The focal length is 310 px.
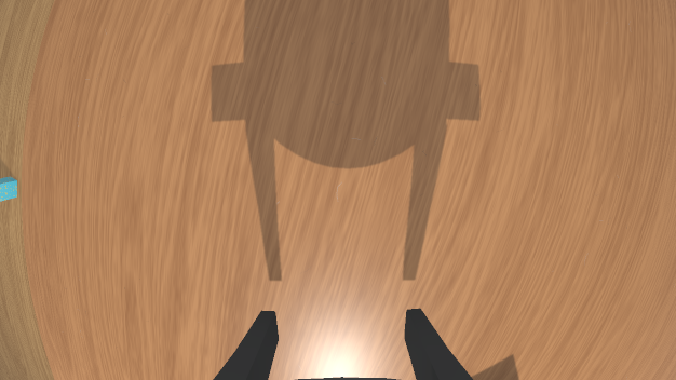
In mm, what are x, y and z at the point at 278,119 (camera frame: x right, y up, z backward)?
(-26, 30, -129)

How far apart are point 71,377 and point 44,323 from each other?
2.22 inches

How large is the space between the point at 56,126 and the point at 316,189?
163mm

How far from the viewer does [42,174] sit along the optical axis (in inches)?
5.27

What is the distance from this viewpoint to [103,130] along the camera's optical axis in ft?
0.42

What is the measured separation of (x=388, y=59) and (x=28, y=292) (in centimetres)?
169.8

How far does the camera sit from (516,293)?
5.59 inches

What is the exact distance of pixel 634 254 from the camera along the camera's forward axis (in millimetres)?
139

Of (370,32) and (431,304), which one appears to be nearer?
(370,32)

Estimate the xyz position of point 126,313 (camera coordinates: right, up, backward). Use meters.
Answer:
(-0.128, -0.075, -0.147)

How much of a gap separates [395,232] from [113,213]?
14.7 cm

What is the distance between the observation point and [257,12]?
0.395 ft

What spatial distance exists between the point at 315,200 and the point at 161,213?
78 millimetres

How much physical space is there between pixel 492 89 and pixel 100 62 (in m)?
0.20

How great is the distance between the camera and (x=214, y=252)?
0.14 m

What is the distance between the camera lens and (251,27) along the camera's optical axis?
122 mm

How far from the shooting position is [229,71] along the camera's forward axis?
4.93 inches

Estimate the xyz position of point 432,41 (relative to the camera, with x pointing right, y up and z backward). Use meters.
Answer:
(0.042, 0.065, -0.122)

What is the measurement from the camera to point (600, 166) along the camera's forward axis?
0.426 ft
